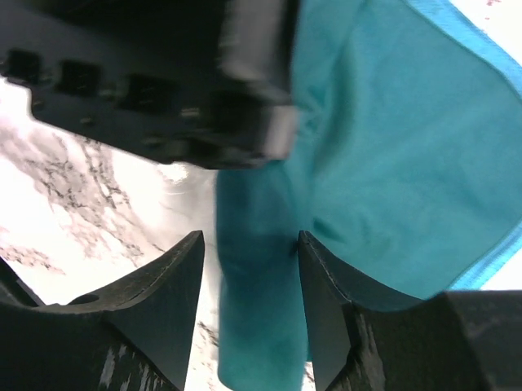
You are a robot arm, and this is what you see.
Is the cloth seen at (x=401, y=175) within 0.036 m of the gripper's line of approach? no
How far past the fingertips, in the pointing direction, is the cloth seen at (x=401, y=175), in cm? 4.2 cm
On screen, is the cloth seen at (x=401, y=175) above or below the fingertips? above
